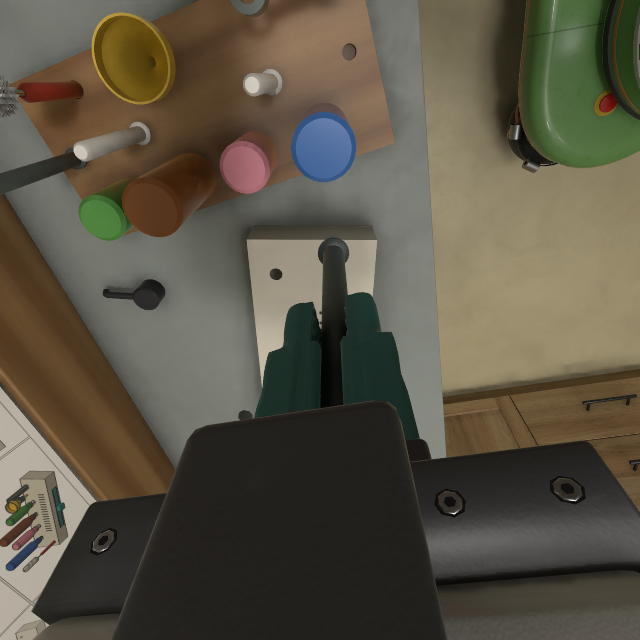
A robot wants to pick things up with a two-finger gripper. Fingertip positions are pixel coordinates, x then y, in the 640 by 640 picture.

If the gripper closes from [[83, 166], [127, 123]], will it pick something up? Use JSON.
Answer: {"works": true}

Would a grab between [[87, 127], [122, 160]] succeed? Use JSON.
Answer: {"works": true}

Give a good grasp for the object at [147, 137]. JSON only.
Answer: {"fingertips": [[84, 121], [123, 167]]}

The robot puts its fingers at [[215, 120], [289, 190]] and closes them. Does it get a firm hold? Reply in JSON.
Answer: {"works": true}

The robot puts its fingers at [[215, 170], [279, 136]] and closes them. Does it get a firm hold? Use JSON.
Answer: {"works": false, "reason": "blocked"}

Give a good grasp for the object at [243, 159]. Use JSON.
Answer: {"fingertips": [[223, 126], [278, 191]]}

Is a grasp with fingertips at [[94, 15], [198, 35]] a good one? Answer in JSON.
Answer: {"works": true}

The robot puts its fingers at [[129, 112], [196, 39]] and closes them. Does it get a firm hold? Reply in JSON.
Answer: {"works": false, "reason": "blocked"}

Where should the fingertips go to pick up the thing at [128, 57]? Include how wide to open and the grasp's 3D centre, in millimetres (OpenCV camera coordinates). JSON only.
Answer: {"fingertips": [[138, 106], [159, 12]], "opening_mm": 65, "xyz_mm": [-127, -192, 292]}

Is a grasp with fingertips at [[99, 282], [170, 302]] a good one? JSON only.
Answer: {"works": true}

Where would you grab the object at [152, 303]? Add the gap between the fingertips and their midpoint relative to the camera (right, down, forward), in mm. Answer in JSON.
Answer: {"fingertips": [[139, 263], [147, 316]], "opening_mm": 66, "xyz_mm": [-195, -31, 434]}

